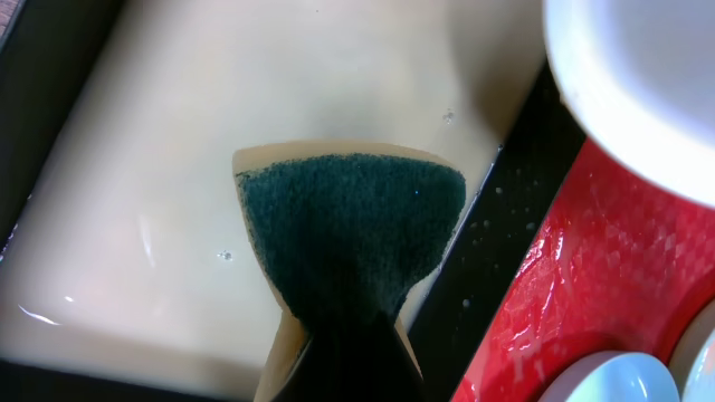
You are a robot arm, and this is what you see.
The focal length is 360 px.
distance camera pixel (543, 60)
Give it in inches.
7 in
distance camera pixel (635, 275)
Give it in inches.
10 in
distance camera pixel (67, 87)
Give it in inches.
4 in
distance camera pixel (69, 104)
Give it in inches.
5 in
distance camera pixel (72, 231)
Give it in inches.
5 in
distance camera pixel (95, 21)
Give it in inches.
4 in
